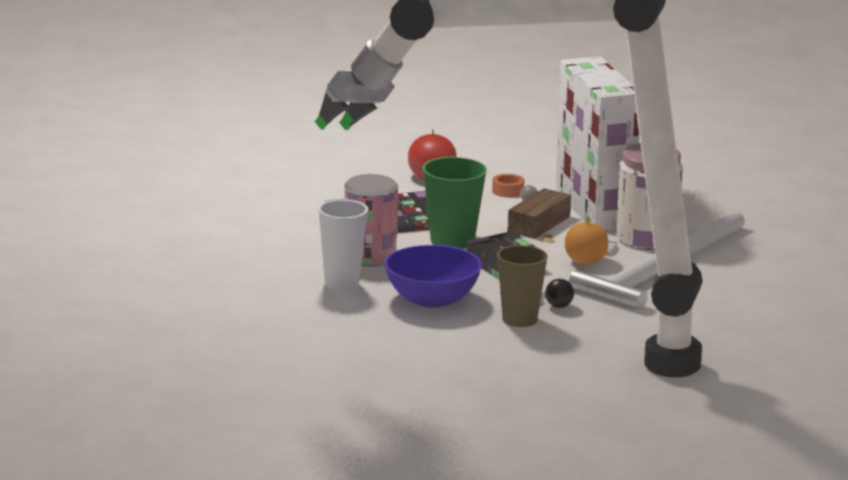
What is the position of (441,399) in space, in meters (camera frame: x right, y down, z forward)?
(0.022, 0.201, 4.613)

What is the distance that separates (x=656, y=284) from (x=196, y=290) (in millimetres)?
653

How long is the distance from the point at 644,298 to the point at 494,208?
39.1 centimetres

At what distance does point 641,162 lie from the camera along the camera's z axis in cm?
502.8

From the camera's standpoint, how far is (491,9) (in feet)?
15.023

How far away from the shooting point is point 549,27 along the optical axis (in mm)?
5919

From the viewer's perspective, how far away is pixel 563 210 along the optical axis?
5.154 m

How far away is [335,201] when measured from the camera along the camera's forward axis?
4.926 meters

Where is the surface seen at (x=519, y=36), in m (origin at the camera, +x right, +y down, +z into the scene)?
(0.153, -0.326, 5.875)

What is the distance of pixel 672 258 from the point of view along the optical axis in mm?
4642

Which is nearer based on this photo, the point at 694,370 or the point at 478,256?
the point at 694,370

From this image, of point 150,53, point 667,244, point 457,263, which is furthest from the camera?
point 150,53

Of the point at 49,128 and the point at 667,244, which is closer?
the point at 667,244

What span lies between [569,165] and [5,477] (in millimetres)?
1147

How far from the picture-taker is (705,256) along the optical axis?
5060mm

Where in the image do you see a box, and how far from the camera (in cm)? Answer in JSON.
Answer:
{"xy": [593, 136], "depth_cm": 509.6}

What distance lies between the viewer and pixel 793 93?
5.665 meters

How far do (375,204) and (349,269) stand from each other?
10.7cm
